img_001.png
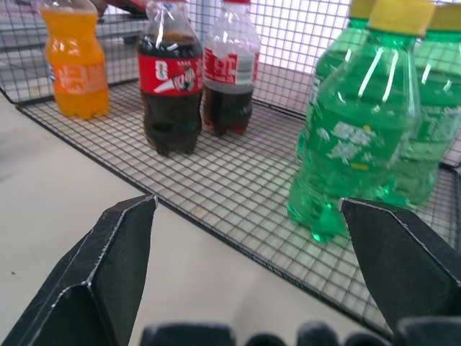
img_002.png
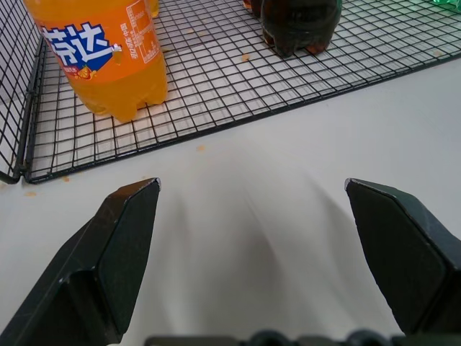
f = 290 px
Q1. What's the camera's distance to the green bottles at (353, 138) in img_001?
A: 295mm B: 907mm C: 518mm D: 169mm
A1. D

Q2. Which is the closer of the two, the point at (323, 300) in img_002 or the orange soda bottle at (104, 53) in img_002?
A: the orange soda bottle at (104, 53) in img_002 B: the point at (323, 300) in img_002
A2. B

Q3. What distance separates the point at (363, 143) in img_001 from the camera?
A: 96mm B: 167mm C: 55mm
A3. B

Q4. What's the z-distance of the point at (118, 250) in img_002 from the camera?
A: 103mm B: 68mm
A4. B

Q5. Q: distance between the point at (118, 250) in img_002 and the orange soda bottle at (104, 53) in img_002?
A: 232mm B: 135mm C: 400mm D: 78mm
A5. B

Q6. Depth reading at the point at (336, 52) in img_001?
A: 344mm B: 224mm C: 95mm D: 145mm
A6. B

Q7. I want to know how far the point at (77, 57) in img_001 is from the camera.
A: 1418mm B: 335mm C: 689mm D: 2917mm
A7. B

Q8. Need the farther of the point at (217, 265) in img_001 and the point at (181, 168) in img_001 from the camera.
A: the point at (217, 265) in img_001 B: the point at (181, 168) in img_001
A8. B

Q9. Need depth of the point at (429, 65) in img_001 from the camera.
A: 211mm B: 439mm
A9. A

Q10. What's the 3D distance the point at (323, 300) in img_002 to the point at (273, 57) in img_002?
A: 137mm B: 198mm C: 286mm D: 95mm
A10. B

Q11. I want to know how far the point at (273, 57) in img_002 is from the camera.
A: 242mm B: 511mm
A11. A

